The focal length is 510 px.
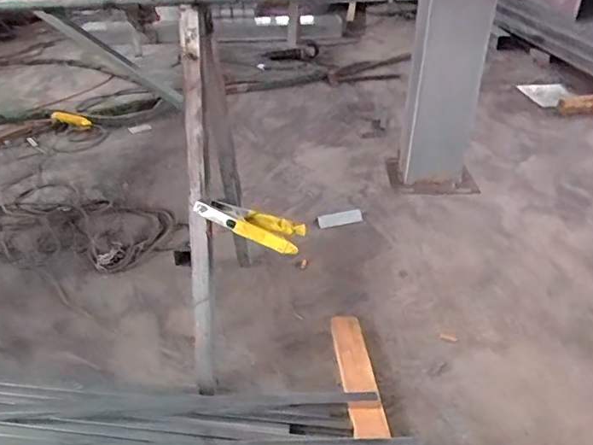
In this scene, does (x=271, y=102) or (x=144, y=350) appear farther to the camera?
(x=271, y=102)

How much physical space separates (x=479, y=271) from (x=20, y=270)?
1.223 m

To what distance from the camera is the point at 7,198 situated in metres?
1.782

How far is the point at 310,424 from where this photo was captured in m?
0.892

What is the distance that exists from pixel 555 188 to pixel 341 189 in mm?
647

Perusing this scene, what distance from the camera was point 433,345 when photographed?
1.064 meters

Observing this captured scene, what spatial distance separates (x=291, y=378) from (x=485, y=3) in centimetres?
72.9

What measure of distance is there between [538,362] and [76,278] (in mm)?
1115

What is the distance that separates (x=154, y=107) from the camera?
2.530m

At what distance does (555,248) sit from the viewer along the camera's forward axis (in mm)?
1344

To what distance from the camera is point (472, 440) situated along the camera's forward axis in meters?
0.893

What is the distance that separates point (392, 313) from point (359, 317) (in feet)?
0.251

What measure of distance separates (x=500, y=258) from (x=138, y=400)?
926 millimetres

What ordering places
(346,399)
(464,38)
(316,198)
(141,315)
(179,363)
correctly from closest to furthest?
1. (464,38)
2. (346,399)
3. (179,363)
4. (141,315)
5. (316,198)

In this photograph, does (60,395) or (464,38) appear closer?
(464,38)

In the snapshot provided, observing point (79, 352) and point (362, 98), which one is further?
point (362, 98)

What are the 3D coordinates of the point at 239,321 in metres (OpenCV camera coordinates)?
(-0.134, 0.231, 1.175)

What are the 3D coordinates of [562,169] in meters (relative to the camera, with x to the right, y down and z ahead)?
(0.850, -0.169, 1.699)

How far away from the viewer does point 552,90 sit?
2544 millimetres

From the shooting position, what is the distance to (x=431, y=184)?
756 mm

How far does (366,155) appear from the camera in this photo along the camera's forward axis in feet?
6.199

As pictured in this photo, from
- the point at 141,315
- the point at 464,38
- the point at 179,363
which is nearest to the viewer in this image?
the point at 464,38

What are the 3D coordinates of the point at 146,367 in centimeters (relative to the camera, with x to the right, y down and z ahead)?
(-30.9, 29.9, 102.0)
